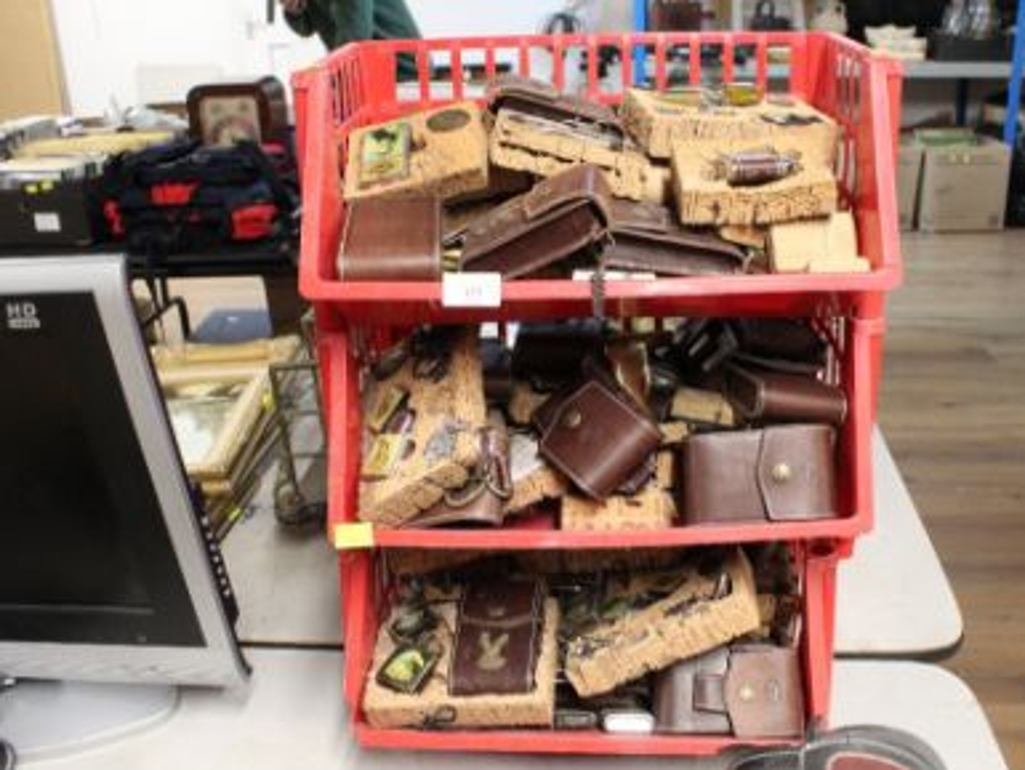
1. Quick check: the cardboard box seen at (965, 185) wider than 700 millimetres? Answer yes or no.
no
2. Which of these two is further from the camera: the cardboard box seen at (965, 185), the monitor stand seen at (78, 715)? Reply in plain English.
When the cardboard box seen at (965, 185) and the monitor stand seen at (78, 715) are compared by camera distance, the farther is the cardboard box.
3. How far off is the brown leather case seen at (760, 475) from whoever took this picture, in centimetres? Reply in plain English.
The brown leather case seen at (760, 475) lies at roughly 131 centimetres from the camera.
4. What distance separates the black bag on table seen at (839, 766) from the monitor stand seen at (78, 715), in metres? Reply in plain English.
The direct distance between the black bag on table seen at (839, 766) and the monitor stand seen at (78, 715) works out to 0.67 metres.
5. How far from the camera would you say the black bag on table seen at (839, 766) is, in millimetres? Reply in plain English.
In camera coordinates, the black bag on table seen at (839, 766) has a depth of 1107 millimetres.
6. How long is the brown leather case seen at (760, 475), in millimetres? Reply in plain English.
The overall length of the brown leather case seen at (760, 475) works out to 127 millimetres.
